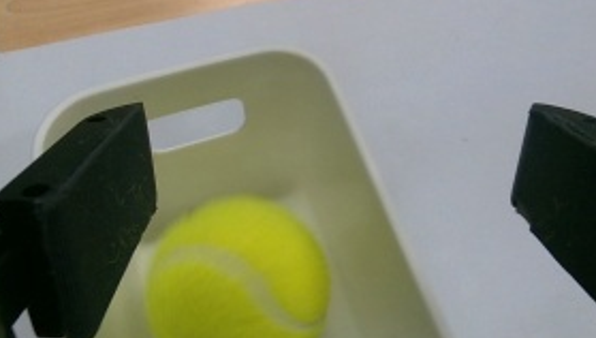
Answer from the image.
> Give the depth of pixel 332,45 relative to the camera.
29.4 centimetres
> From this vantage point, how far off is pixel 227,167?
21.0 centimetres
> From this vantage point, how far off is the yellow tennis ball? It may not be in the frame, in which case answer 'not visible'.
15.3 centimetres
